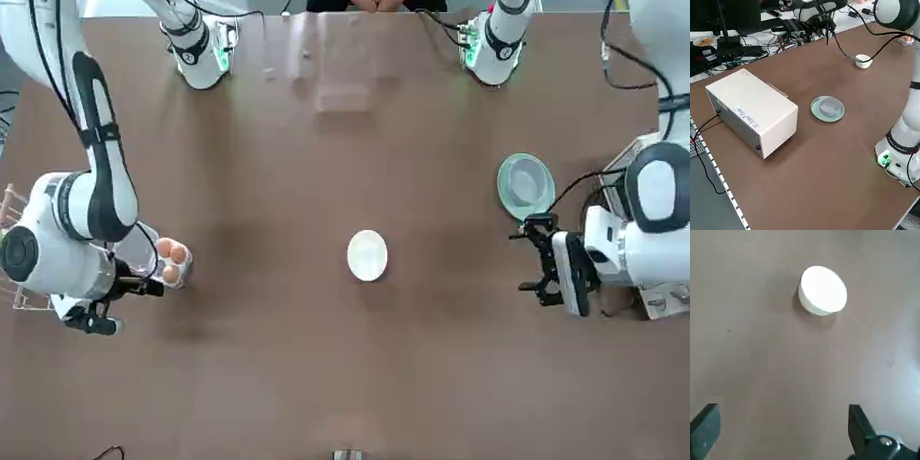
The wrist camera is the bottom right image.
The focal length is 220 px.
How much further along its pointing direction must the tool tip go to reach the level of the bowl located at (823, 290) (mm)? 373 mm
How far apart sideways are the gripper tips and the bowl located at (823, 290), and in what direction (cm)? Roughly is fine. right: 6 cm
